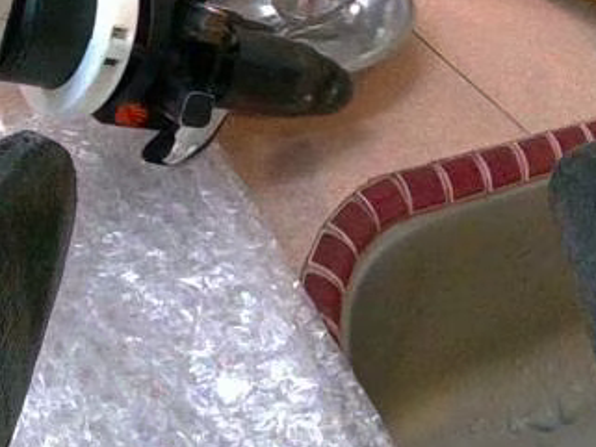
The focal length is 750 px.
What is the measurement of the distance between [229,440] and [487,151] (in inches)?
7.06

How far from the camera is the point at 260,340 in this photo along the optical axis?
0.726 feet

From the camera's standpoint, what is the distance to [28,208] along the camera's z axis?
0.08m

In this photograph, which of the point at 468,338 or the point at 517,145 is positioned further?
the point at 468,338

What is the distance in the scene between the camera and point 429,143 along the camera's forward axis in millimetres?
323

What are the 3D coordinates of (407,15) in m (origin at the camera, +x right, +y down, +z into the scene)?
(0.053, -0.101, 0.355)

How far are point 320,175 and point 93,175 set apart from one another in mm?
90

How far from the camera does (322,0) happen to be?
0.38m

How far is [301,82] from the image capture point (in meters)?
0.27

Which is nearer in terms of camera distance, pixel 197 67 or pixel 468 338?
pixel 197 67

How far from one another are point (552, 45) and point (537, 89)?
4.6cm

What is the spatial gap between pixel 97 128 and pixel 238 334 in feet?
0.38

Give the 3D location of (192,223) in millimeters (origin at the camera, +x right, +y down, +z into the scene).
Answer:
(-37, 0, 257)

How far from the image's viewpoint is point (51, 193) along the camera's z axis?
9.0cm

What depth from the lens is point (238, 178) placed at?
27.7 cm

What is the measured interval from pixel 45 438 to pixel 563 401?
305mm

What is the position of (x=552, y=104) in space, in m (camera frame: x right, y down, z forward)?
(0.118, -0.056, 0.349)

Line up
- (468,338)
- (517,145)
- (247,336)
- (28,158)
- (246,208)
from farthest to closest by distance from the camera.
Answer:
(468,338) > (517,145) > (246,208) > (247,336) > (28,158)

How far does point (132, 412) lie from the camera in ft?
0.67

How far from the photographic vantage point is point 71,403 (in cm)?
20.5

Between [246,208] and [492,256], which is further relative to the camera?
[492,256]

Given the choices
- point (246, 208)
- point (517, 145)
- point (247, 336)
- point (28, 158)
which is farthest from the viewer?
point (517, 145)

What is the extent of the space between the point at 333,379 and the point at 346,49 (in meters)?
0.19
